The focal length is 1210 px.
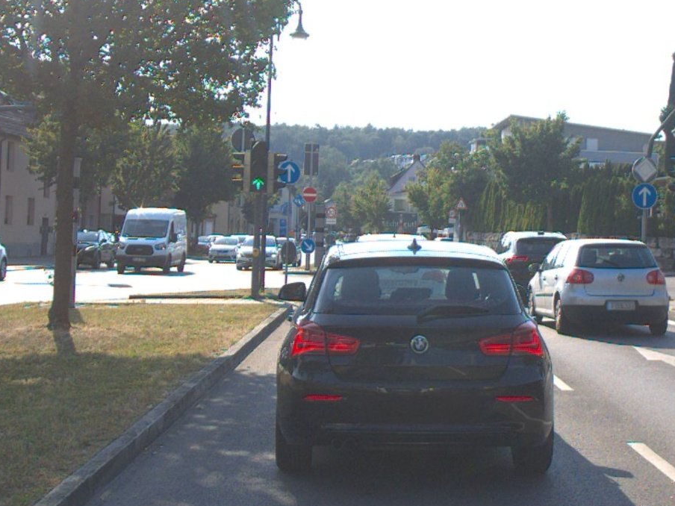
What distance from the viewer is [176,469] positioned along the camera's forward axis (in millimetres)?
7768

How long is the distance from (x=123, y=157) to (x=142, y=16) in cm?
5044

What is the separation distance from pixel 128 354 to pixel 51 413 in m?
4.49

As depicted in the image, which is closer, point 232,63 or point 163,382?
point 163,382

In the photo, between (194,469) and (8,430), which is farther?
(8,430)

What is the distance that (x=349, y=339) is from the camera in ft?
22.9

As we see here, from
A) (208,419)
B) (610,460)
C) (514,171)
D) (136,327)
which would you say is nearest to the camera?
(610,460)

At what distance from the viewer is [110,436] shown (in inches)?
322

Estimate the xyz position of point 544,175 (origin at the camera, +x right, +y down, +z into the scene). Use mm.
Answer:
(10443, -3731, 60310)

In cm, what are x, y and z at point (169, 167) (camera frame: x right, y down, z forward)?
(-1052, -514, 7623)

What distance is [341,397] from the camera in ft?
22.8

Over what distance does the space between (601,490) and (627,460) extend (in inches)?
45.5

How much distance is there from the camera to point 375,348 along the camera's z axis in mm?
7030

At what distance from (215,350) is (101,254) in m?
38.8

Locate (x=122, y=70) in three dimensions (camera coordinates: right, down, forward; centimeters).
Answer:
(-259, -210, 1461)

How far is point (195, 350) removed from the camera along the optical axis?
551 inches

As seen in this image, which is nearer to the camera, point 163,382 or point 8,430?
point 8,430

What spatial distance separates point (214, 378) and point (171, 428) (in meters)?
2.63

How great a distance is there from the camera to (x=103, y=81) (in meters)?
16.2

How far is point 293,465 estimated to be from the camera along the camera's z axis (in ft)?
24.4

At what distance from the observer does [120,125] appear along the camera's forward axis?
16967mm

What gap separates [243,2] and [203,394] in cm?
646

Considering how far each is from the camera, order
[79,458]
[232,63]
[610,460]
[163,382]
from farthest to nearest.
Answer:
[232,63]
[163,382]
[610,460]
[79,458]
